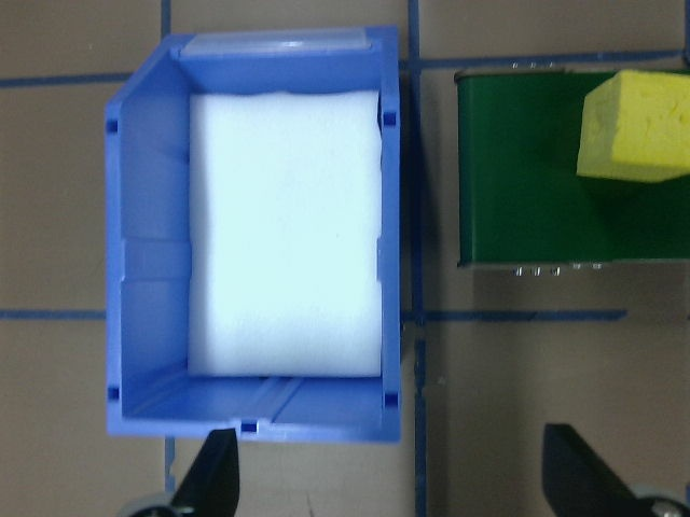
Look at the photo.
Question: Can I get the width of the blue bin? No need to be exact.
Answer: about 198 mm

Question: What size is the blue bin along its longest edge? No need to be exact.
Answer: about 317 mm

